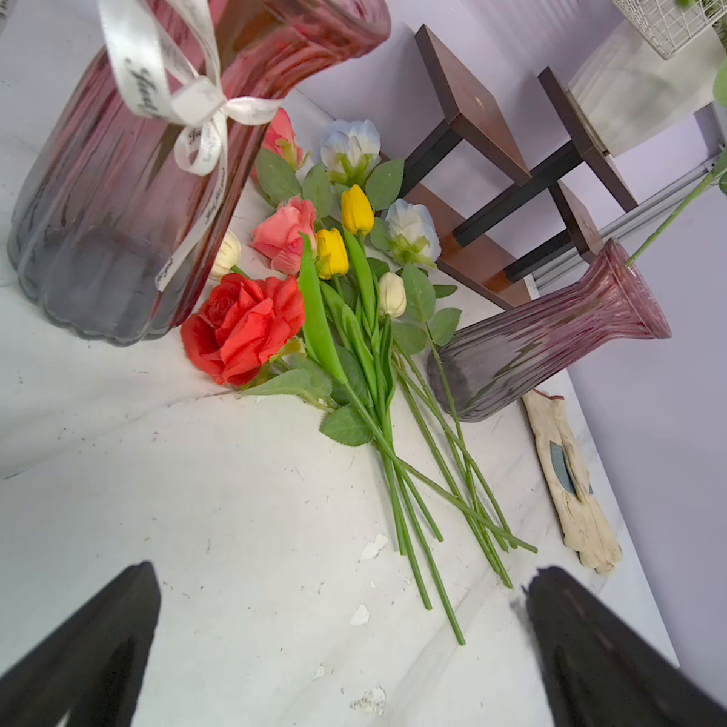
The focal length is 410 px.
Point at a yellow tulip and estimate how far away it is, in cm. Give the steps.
Location: (357, 208)
Endpoints: (355, 185), (359, 234)
Span in the image = sqrt((359 - 355)**2 + (234 - 185)**2) = 49 px
Real span ~ 4.9 cm
Distance from the camera = focal length * real span / span in the image = 410 * 4.9 / 49 = 41.0 cm
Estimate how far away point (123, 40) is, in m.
0.08
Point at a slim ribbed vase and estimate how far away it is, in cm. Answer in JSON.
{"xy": [502, 354], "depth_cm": 42.1}
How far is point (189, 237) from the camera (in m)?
0.19
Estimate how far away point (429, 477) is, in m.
0.41
